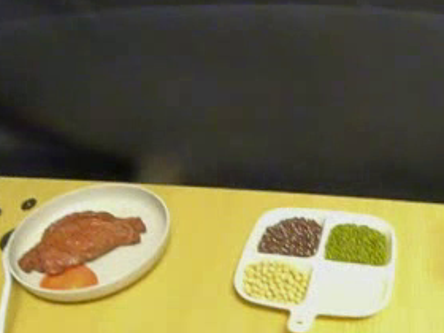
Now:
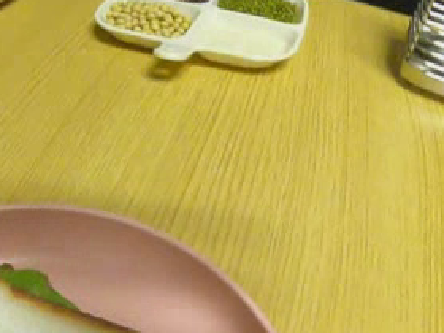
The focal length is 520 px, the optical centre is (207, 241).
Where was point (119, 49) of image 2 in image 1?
[258, 312]
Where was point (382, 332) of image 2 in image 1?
out of view
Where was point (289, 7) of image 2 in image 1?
[379, 240]
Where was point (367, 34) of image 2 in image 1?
[443, 246]
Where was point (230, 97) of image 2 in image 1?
out of view
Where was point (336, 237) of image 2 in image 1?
out of view
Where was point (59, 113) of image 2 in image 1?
out of view
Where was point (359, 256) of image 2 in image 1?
out of view
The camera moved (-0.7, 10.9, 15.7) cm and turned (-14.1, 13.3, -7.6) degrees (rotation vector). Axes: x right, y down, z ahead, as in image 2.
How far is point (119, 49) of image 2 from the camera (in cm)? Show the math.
Same point in image 1: (258, 312)
Lens distortion: too large to triangulate
Depth by eye: about 35.9 cm
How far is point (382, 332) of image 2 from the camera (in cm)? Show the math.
Same point in image 1: out of view, so can't triangulate
Depth by eye: about 23.1 cm
